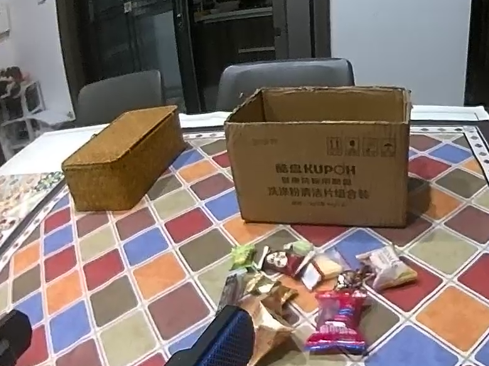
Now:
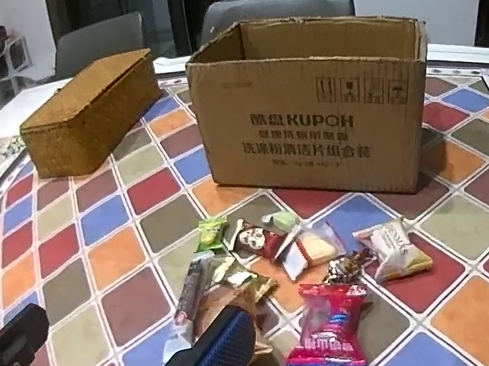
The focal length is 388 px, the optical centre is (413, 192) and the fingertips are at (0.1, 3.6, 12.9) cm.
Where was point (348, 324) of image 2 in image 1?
[352, 317]
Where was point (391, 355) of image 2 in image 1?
[385, 341]
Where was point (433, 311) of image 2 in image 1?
[417, 310]
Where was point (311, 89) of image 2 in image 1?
[323, 146]
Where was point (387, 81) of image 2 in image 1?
[380, 139]
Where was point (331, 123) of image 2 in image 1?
[338, 171]
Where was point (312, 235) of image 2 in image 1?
[324, 257]
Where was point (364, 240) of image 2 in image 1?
[364, 260]
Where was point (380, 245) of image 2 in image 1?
[376, 263]
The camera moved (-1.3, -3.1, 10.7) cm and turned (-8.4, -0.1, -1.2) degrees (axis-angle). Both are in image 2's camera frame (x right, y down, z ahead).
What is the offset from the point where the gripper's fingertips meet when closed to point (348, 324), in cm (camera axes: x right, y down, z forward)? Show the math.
Match in image 1: (352, 317)
Lens distortion: small
With the camera's turn undone = (352, 317) rotated by (8.4, 0.1, 1.2) degrees = (353, 255)
Parallax in y = 255 - 324 = -69 px
Pixels from centre = 255 - 192 = 63 px
Depth = (focal length · move down - pixels from centre · move ahead) / parallax = (388 · (-3.1) - 63 · 10.7) / (-69) = (-1202.8 - 674.1) / (-69) = -1876.9 / (-69) = 27.2 cm
Right of the camera ≈ -4.8 cm
Down from the camera ≈ 9.7 cm
From the fingertips = (right, down, depth) - fingertips = (-4.8, 9.7, 27.2) - (0.1, 3.6, 12.9) = (-4.9, 6.1, 14.3) cm
Between the fingers? no
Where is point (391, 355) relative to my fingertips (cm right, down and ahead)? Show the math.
Match in image 1: (385, 341)
Lens distortion: large, but it mostly cancels out here
With the camera's turn undone = (385, 341) rotated by (8.4, 0.1, 1.2) degrees = (384, 278)
Parallax in y = 278 - 355 = -77 px
Pixels from centre = 278 - 192 = 86 px
Depth = (focal length · move down - pixels from centre · move ahead) / parallax = (388 · (-3.1) - 86 · 10.7) / (-77) = (-1202.8 - 920.2) / (-77) = -2123 / (-77) = 27.6 cm
Right of the camera ≈ -1.7 cm
Down from the camera ≈ 12.3 cm
From the fingertips = (right, down, depth) - fingertips = (-1.7, 12.3, 27.6) - (0.1, 3.6, 12.9) = (-1.8, 8.7, 14.7) cm
Between the fingers? no
